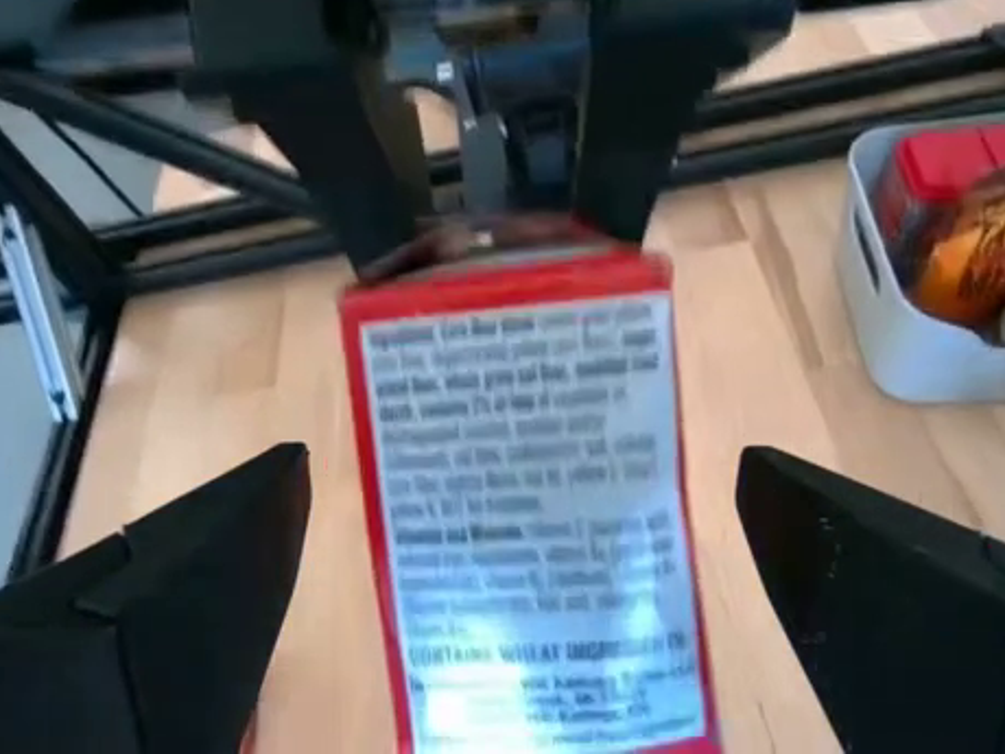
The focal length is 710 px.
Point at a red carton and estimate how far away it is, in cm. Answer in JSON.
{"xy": [507, 357], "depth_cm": 8.0}
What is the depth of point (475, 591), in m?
0.08
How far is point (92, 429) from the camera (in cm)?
50.1
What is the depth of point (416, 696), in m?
0.09
